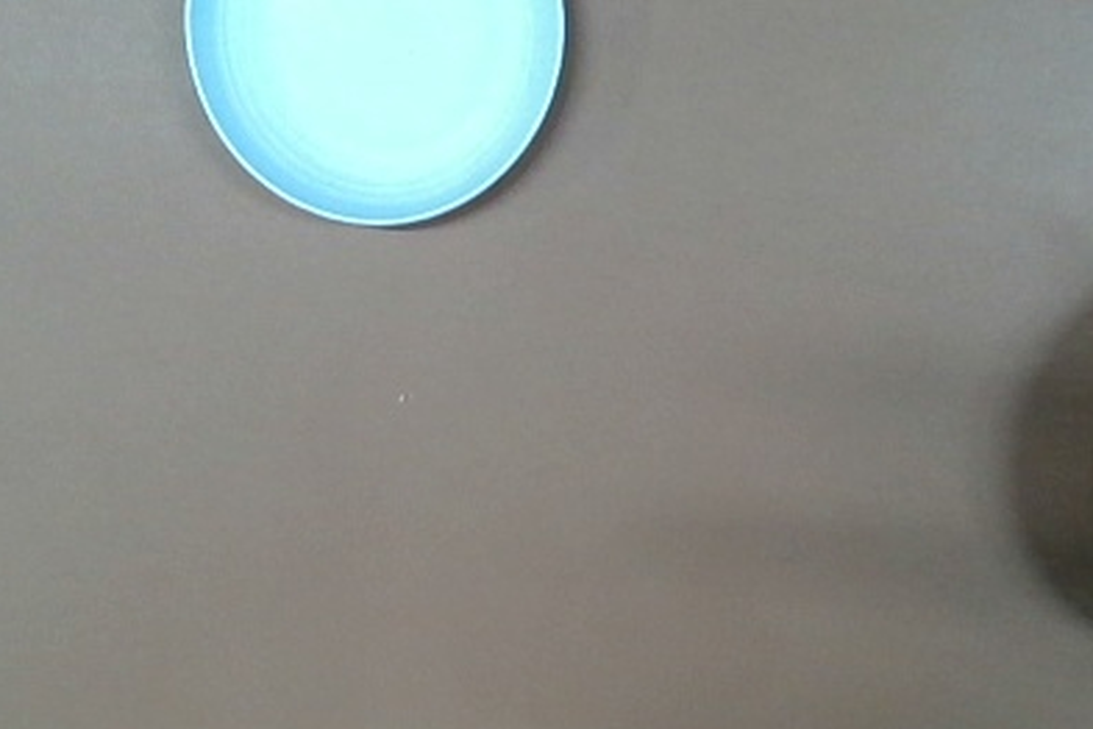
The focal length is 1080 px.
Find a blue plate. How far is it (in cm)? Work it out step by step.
Position in the image: (376, 20)
Edge pixels: (184, 23), (565, 23)
Size in the image = 565 - 184 = 381 px
Actual size ~ 19.9 cm
Distance = focal length * actual size / size in the image = 1080 * 19.9 / 381 = 56.4 cm
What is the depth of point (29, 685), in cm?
68.9
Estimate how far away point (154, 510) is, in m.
0.654
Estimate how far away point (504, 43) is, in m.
0.568
